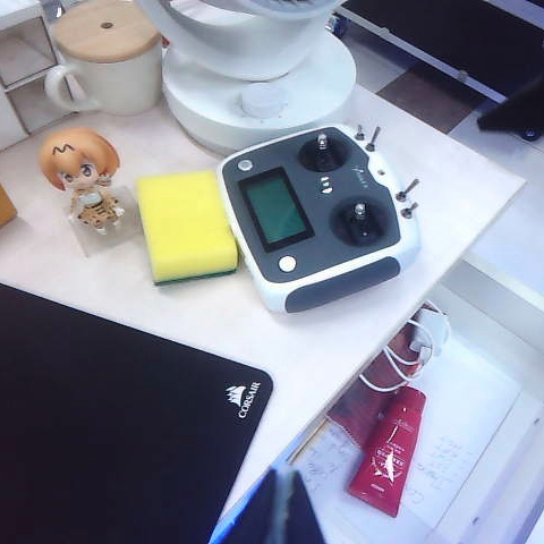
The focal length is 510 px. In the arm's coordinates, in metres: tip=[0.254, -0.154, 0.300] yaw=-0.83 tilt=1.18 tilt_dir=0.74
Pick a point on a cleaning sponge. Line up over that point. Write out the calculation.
Cleaning sponge: pixel (186, 222)
Spot straight below the gripper: below the picture
Gap right in the picture ≈ -0.117 m
Gap up in the picture ≈ 0.278 m
Picture right, in the arm's axes = (cos(yaw), sin(yaw)) = (cos(-0.83), sin(-0.83)) = (0.675, -0.738)
Picture up, in the arm's axes = (-sin(yaw), cos(yaw)) = (0.738, 0.675)
Move = gap right * picture right + gap up * picture up = -0.117 * (0.675, -0.738) + 0.278 * (0.738, 0.675) = (0.126, 0.274) m
Goal = tip + move = (0.254, -0.154) + (0.126, 0.274) = (0.380, 0.120) m
Distance to move = sqrt(0.126^2 + 0.274^2) = 0.302 m
Lined up already (within 0.02 m)? 0.302 >= 0.02, so no
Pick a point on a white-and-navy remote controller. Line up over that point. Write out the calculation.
White-and-navy remote controller: pixel (322, 217)
Spot straight below the gripper: below the picture
Gap right in the picture ≈ 0.000 m
Gap up in the picture ≈ 0.279 m
Picture right, in the arm's axes = (cos(yaw), sin(yaw)) = (cos(-0.83), sin(-0.83)) = (0.675, -0.738)
Picture up, in the arm's axes = (-sin(yaw), cos(yaw)) = (0.738, 0.675)
Move = gap right * picture right + gap up * picture up = 0.000 * (0.675, -0.738) + 0.279 * (0.738, 0.675) = (0.206, 0.188) m
Goal = tip + move = (0.254, -0.154) + (0.206, 0.188) = (0.460, 0.034) m
Distance to move = sqrt(0.206^2 + 0.188^2) = 0.279 m
Lined up already (within 0.02 m)? 0.279 >= 0.02, so no
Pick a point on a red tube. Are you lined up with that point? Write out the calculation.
Red tube: pixel (389, 450)
Spot straight below the gripper: below the picture
Gap right in the picture ≈ 0.074 m
Gap up in the picture ≈ 0.155 m
Picture right, in the arm's axes = (cos(yaw), sin(yaw)) = (cos(-0.83), sin(-0.83)) = (0.675, -0.738)
Picture up, in the arm's axes = (-sin(yaw), cos(yaw)) = (0.738, 0.675)
Move = gap right * picture right + gap up * picture up = 0.074 * (0.675, -0.738) + 0.155 * (0.738, 0.675) = (0.164, 0.050) m
Goal = tip + move = (0.254, -0.154) + (0.164, 0.050) = (0.418, -0.104) m
Distance to move = sqrt(0.164^2 + 0.050^2) = 0.171 m
Lined up (within 0.02 m)? 0.171 >= 0.02, so no
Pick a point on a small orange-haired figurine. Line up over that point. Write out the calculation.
Small orange-haired figurine: pixel (84, 183)
Spot straight below the gripper: below the picture
Gap right in the picture ≈ -0.191 m
Gap up in the picture ≈ 0.282 m
Picture right, in the arm's axes = (cos(yaw), sin(yaw)) = (cos(-0.83), sin(-0.83)) = (0.675, -0.738)
Picture up, in the arm's axes = (-sin(yaw), cos(yaw)) = (0.738, 0.675)
Move = gap right * picture right + gap up * picture up = -0.191 * (0.675, -0.738) + 0.282 * (0.738, 0.675) = (0.079, 0.331) m
Goal = tip + move = (0.254, -0.154) + (0.079, 0.331) = (0.333, 0.177) m
Distance to move = sqrt(0.079^2 + 0.331^2) = 0.340 m
Lined up already (within 0.02 m)? 0.340 >= 0.02, so no
